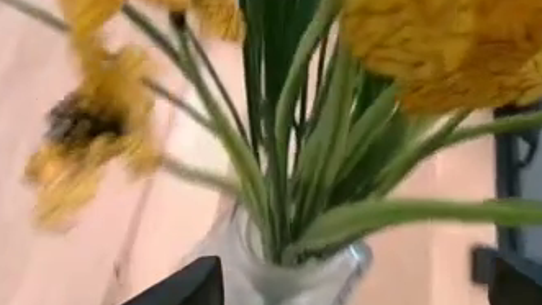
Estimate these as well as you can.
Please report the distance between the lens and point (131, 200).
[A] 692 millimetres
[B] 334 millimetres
[B]
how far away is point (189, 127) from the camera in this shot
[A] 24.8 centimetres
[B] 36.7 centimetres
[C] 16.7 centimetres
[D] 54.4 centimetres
[B]
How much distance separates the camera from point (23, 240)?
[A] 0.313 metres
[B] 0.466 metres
[A]
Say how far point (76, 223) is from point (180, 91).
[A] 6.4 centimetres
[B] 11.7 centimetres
[B]
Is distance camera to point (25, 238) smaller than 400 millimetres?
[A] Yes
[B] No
[A]
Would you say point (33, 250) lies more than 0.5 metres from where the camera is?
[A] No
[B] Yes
[A]
